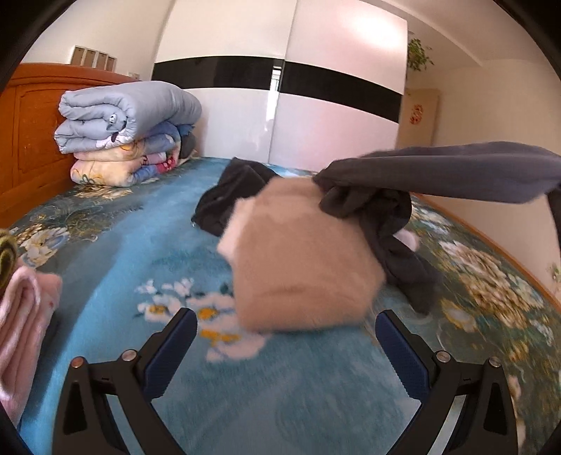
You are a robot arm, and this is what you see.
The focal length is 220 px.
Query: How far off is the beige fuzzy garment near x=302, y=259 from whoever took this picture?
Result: approximately 26.6 centimetres
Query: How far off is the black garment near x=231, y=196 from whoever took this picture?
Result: approximately 41.7 centimetres
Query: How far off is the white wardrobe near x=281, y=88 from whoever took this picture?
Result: approximately 128.0 centimetres
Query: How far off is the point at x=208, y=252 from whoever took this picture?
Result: approximately 35.3 centimetres
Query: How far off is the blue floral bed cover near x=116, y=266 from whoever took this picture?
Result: approximately 27.0 centimetres
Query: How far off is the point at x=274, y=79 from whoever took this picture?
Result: approximately 123.9 centimetres
